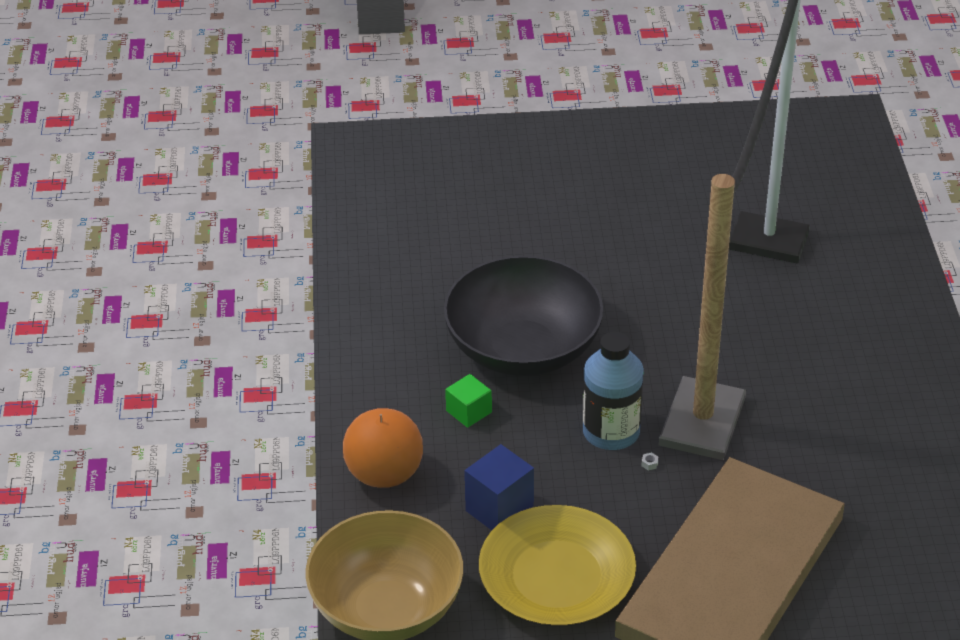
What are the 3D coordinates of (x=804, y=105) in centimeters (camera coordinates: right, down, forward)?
(41.5, -27.5, 262.0)

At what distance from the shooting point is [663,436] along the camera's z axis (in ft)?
7.11

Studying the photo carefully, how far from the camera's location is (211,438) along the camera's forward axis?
3094 mm

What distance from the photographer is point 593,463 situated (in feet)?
7.08

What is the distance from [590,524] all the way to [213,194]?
161.7 cm

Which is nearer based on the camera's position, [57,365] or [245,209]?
[57,365]

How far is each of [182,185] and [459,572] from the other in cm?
171.1

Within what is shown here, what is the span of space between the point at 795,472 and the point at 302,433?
1.13 m

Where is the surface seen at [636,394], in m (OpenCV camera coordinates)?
(0.163, 0.078, 2.132)

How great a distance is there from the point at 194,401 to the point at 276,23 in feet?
3.37

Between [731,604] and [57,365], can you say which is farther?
[57,365]

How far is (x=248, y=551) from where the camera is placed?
292.7 cm

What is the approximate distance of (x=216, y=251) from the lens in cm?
341.6

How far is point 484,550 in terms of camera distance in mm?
2046

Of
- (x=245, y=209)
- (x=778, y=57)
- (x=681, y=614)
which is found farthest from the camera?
(x=245, y=209)

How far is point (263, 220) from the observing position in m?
3.48

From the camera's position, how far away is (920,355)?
2275 millimetres
